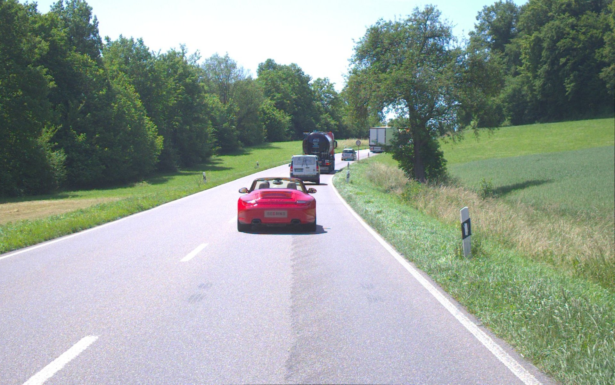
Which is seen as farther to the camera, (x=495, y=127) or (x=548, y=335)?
(x=495, y=127)

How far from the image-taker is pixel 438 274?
52.1 ft

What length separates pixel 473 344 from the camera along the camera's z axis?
32.1 ft

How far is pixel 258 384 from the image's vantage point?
7.81 meters

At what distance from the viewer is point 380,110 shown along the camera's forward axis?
7031 cm

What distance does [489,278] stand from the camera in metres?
14.4

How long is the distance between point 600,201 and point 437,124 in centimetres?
2166

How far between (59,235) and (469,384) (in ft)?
59.7

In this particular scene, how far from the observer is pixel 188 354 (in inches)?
357

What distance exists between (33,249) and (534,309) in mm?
13651

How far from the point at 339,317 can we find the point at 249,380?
3.49 metres

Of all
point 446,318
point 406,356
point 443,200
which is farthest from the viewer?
point 443,200

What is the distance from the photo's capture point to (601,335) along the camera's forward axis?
27.3 feet

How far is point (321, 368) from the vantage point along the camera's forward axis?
28.4ft

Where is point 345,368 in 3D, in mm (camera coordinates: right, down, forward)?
(307, 1383, 8500)

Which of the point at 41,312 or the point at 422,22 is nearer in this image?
the point at 41,312

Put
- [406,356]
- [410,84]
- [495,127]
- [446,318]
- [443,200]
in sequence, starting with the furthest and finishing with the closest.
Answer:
[495,127] > [410,84] > [443,200] > [446,318] > [406,356]

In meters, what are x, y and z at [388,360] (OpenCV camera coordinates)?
(0.67, 1.39, 8.96)

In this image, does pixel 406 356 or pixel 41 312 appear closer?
pixel 406 356

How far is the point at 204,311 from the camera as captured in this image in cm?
1186

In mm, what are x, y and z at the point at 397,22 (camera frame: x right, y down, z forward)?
(5590, -9935, 66230)

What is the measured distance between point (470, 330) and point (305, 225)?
14.0 m

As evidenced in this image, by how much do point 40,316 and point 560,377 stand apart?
585cm
